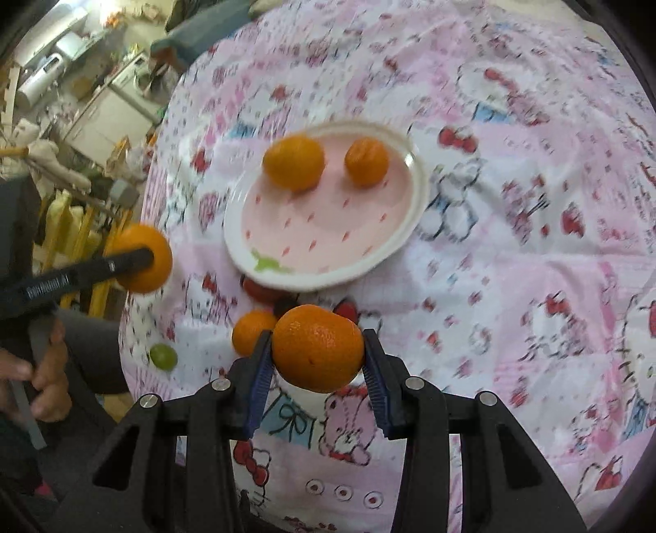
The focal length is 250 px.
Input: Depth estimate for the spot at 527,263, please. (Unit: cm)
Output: 15.2
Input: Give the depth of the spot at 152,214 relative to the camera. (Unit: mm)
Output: 384
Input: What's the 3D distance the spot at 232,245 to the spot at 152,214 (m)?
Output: 0.284
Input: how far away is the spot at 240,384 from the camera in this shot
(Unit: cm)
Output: 7.7
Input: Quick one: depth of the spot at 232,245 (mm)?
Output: 228
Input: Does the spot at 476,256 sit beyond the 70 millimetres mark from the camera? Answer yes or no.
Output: yes
